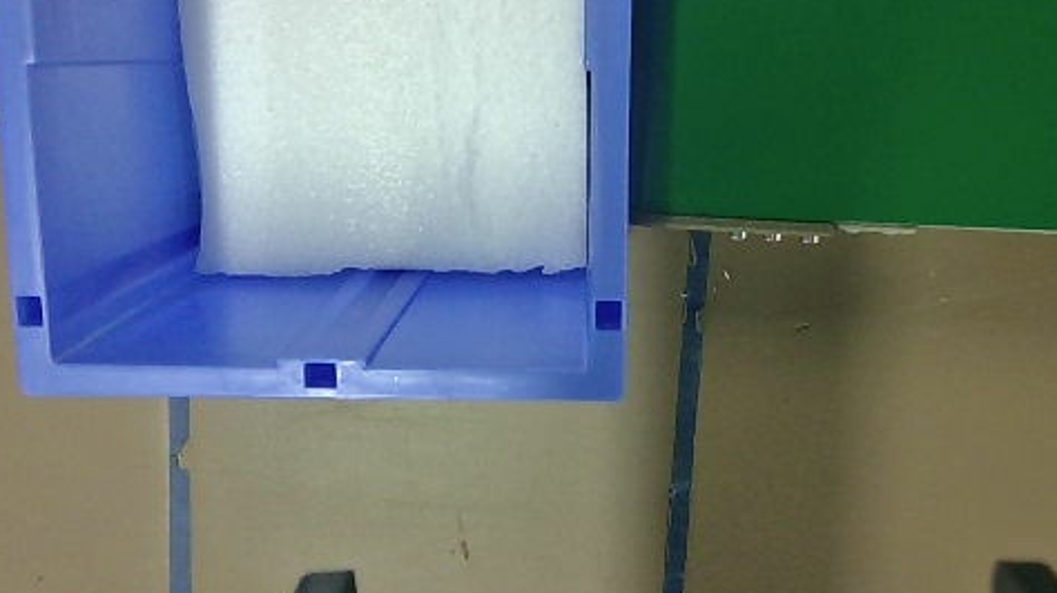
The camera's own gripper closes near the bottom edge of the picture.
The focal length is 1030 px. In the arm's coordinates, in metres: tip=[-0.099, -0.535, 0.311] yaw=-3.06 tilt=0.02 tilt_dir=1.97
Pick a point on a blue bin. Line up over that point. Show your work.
Blue bin: pixel (117, 315)
Where the gripper would land: (624, 321)
Gap right in the image ≈ -0.186 m
Gap up in the image ≈ -0.004 m
Image right, in the arm's axes = (cos(yaw), sin(yaw)) = (cos(-3.06), sin(-3.06)) = (-0.997, -0.082)
Image up, in the arm's axes = (-sin(yaw), cos(yaw)) = (0.082, -0.997)
Move = gap right * image right + gap up * image up = -0.186 * (-0.997, -0.082) + (-0.004) * (0.082, -0.997) = (0.185, 0.019) m
Goal = tip + move = (-0.099, -0.535) + (0.185, 0.019) = (0.086, -0.516) m
Distance to move = sqrt(0.185^2 + 0.019^2) = 0.186 m
Lined up before moving (within 0.02 m)? 0.186 >= 0.02, so no
